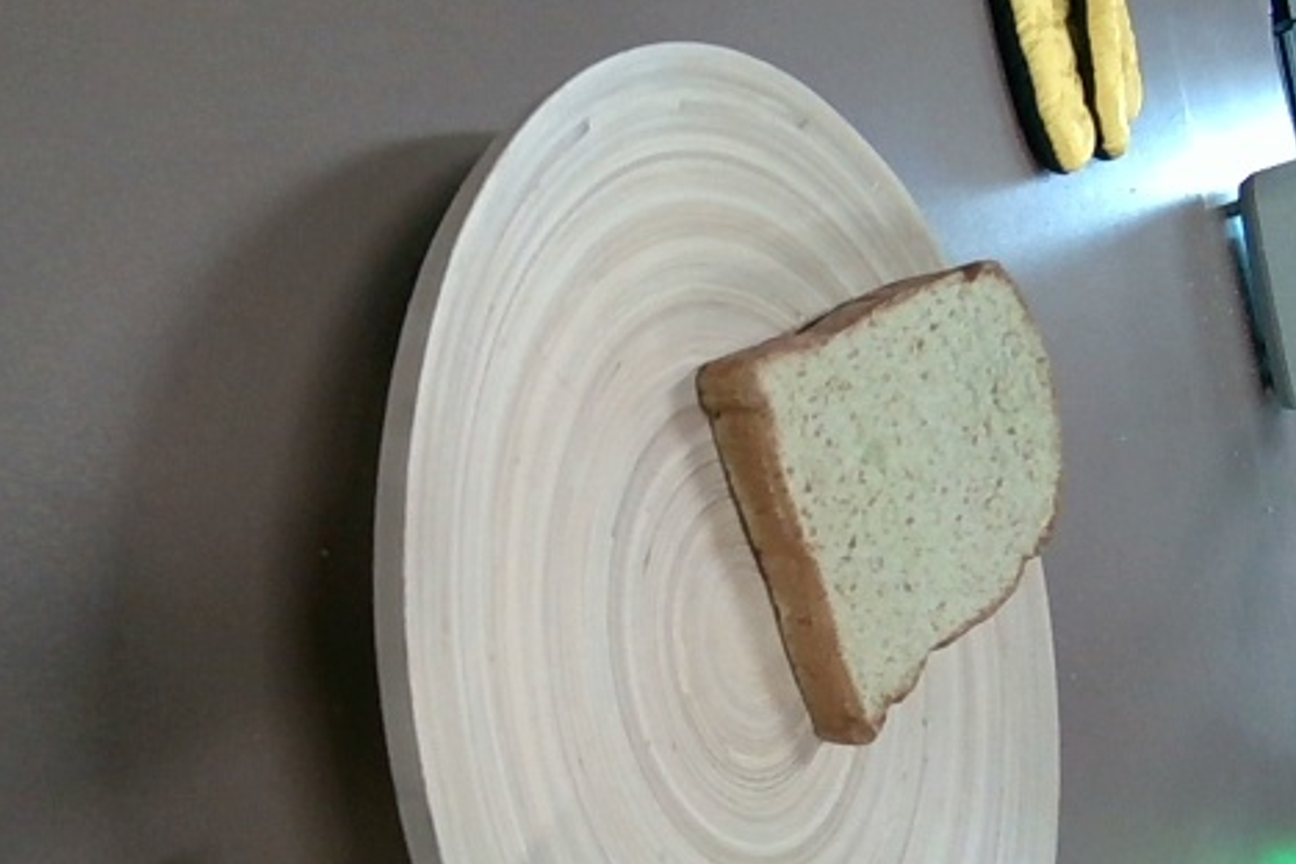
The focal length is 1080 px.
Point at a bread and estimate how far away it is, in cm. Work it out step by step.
Pixel: (884, 433)
Edge pixels: (848, 306), (961, 633)
Size in the image = sqrt((961 - 848)**2 + (633 - 306)**2) = 346 px
Real size ~ 10.9 cm
Depth = focal length * real size / size in the image = 1080 * 10.9 / 346 = 34.0 cm
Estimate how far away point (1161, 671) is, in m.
0.666
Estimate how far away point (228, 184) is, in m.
0.208
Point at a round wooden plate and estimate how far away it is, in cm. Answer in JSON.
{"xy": [613, 774], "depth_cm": 24.5}
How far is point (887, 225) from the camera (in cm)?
34.3
